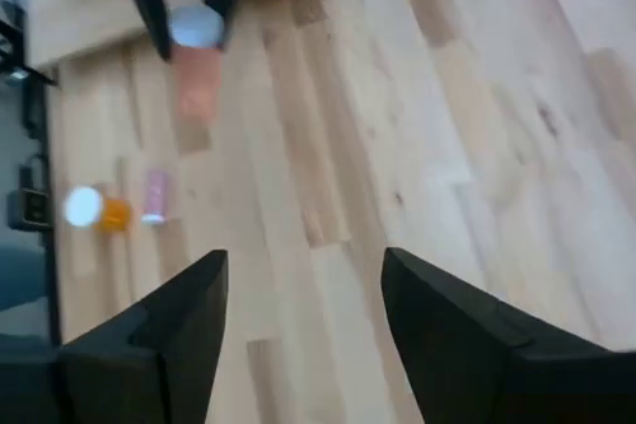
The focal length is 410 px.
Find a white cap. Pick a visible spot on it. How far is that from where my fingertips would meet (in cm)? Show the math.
Where the fingertips would meet: pixel (307, 268), depth ~ 10.9 cm
White cap: pixel (85, 200), depth ~ 44.9 cm
Ahead = object depth - fingertip depth = 44.9 - 10.9 = 34.0 cm
Right of the fingertips ~ -21.0 cm
Down from the fingertips ~ -1.6 cm
Straight-line distance = sqrt(ahead**2 + right**2 + down**2) = sqrt(34.0**2 + (-21.0)**2 + (-1.6)**2) = 40.0 cm
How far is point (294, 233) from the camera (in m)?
0.44
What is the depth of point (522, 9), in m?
0.42
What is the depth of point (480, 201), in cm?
39.7
